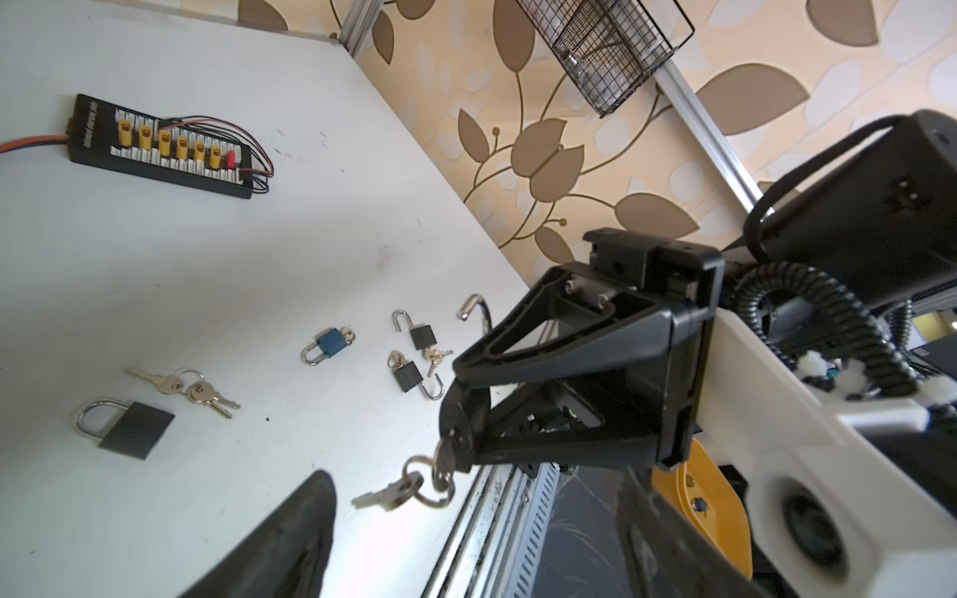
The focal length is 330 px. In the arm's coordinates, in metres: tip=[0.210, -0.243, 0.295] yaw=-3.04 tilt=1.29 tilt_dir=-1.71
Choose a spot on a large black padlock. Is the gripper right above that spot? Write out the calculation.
Large black padlock: at (130, 426)
Going straight down, the gripper lands at: (241, 577)
Error right in the picture ≈ -0.109 m
Error up in the picture ≈ 0.076 m
Picture right, in the arm's axes = (cos(yaw), sin(yaw)) = (cos(-3.04), sin(-3.04)) = (-0.995, -0.101)
Picture up, in the arm's axes = (-sin(yaw), cos(yaw)) = (0.101, -0.995)
Move = error right × picture right + error up × picture up = -0.109 × (-0.995, -0.101) + 0.076 × (0.101, -0.995) = (0.116, -0.065) m
Target = tip + move = (0.210, -0.243) + (0.116, -0.065) = (0.326, -0.308) m
Distance to move = √(0.116² + (-0.065)²) = 0.133 m
Lined up (within 0.02 m)? 0.133 ≥ 0.02, so no
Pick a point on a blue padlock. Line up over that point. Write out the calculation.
Blue padlock: at (328, 345)
Going straight down, the gripper lands at: (241, 577)
Error right in the picture ≈ 0.005 m
Error up in the picture ≈ 0.190 m
Picture right, in the arm's axes = (cos(yaw), sin(yaw)) = (cos(-3.04), sin(-3.04)) = (-0.995, -0.101)
Picture up, in the arm's axes = (-sin(yaw), cos(yaw)) = (0.101, -0.995)
Move = error right × picture right + error up × picture up = 0.005 × (-0.995, -0.101) + 0.190 × (0.101, -0.995) = (0.014, -0.190) m
Target = tip + move = (0.210, -0.243) + (0.014, -0.190) = (0.224, -0.433) m
Distance to move = √(0.014² + (-0.190)²) = 0.191 m
Lined up before moving (within 0.02 m)? 0.191 ≥ 0.02, so no
